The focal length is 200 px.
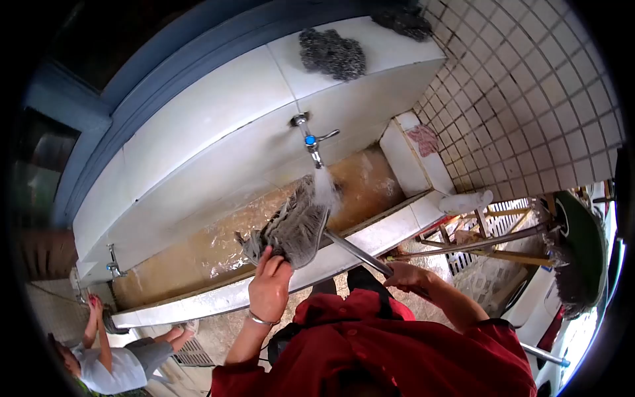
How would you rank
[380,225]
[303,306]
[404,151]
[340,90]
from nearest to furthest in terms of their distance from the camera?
[340,90] → [303,306] → [380,225] → [404,151]

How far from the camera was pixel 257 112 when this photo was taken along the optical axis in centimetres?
33.0

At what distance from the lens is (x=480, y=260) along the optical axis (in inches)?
50.55

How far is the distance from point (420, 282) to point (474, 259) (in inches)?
55.32

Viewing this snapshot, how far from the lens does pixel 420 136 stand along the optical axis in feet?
1.860

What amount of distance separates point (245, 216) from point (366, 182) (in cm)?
53.4

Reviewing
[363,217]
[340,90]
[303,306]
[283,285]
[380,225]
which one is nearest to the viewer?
[283,285]

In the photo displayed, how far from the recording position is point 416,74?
391 millimetres

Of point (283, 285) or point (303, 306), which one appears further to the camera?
point (303, 306)

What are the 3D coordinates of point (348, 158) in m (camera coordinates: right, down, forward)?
(0.112, -0.146, 0.832)

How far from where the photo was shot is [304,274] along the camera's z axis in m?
0.540

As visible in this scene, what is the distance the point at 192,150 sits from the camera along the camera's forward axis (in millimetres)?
333

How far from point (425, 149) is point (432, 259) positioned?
1.040 metres

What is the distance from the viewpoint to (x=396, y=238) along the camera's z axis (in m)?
0.564

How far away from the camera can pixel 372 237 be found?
1.873ft

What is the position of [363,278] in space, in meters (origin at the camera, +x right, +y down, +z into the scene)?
(0.185, 0.368, 0.816)

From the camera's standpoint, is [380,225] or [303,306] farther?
[380,225]

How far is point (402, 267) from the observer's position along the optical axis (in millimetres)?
437

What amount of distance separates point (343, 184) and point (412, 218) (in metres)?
0.340

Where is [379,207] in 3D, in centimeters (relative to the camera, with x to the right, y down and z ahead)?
(24.6, 6.0, 83.7)

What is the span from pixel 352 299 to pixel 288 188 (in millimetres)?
524

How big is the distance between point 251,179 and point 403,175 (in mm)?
562
